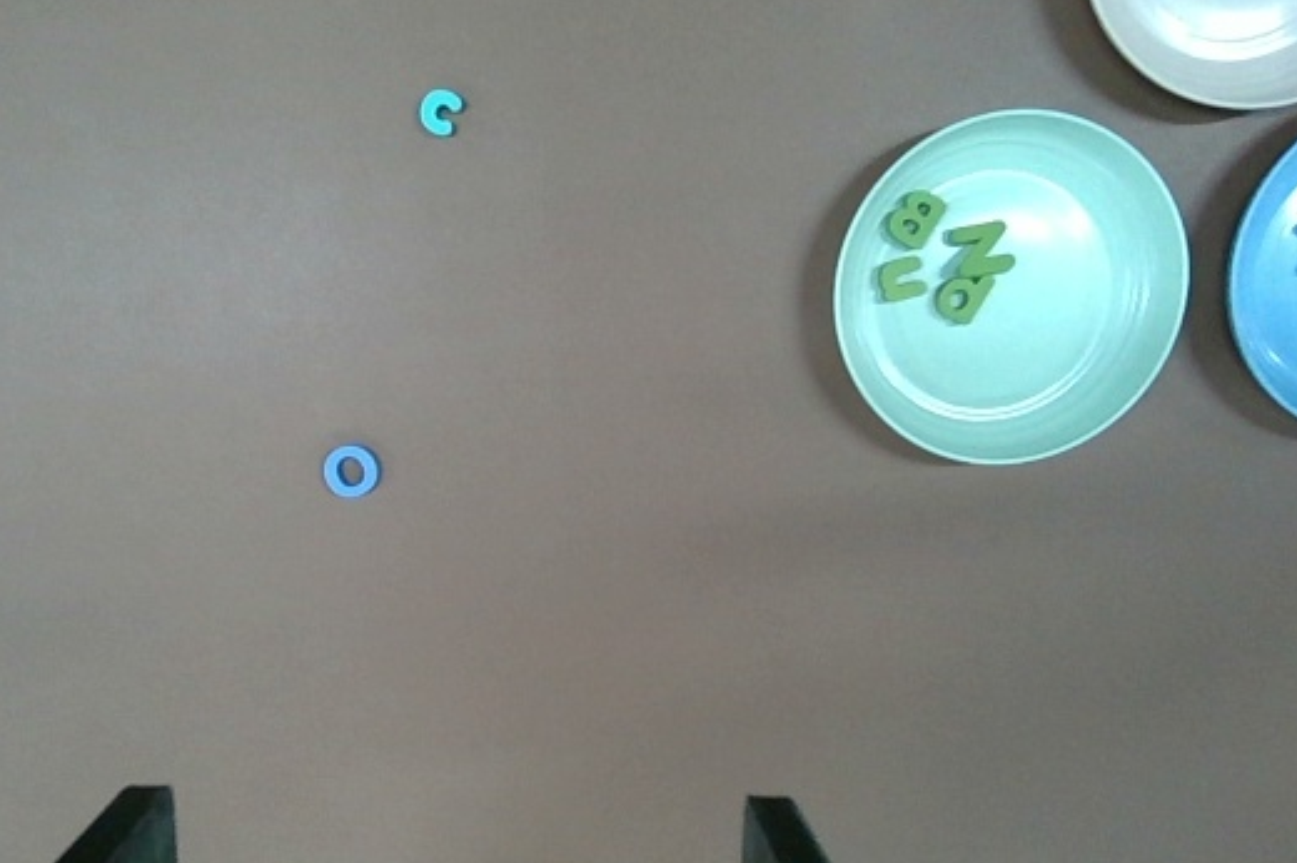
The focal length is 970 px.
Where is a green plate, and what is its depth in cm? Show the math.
Location: (1016, 260)
Edges: (881, 417), (1142, 156)
Size in pixels = √((1142 - 881)² + (417 - 156)²) = 369 px
Real size ≈ 19.7 cm
Depth = focal length · real size / size in pixels = 970 · 19.7 / 369 = 51.8 cm
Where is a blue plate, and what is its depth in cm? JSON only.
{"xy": [1270, 268], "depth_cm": 55.1}
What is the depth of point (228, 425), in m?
0.598
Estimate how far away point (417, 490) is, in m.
0.601
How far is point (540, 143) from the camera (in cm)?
56.0
